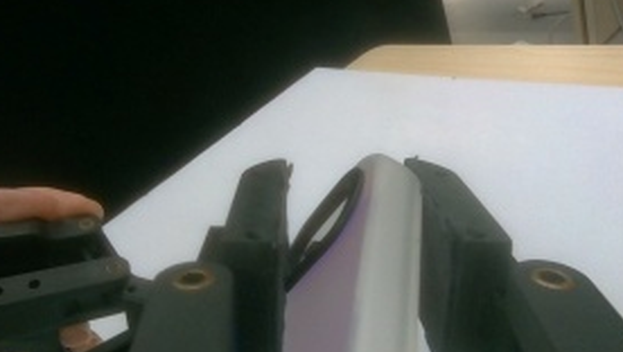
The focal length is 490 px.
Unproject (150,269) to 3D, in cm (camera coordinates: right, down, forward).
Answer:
(-12.4, 7.2, 37.4)

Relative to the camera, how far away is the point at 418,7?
4.549 ft

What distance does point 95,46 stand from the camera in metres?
1.069

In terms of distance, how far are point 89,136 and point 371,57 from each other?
738mm

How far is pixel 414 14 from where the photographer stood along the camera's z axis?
140.5 centimetres

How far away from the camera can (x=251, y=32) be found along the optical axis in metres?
1.317

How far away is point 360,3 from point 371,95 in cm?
110.7

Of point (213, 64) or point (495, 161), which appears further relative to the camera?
point (213, 64)

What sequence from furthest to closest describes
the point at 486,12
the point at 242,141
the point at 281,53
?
the point at 486,12 → the point at 281,53 → the point at 242,141

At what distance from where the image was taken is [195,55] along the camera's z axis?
1219 mm

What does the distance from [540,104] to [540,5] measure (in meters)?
1.921

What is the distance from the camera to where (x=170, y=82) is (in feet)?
3.882

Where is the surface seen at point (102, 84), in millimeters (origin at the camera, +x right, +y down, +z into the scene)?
(-467, -205, 1081)

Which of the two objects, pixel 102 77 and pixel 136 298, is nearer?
pixel 136 298

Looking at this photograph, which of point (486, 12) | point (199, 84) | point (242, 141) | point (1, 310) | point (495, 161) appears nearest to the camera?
point (1, 310)

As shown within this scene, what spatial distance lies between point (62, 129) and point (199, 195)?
0.744 metres

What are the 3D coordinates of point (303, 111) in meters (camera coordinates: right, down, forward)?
(-0.008, -0.066, 0.499)

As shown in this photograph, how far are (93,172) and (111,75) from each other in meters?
0.222

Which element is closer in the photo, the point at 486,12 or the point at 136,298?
the point at 136,298

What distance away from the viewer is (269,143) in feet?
1.543

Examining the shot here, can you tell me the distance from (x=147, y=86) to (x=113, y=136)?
0.467 ft

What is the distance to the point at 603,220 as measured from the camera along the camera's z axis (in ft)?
0.839

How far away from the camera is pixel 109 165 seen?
3.612 feet
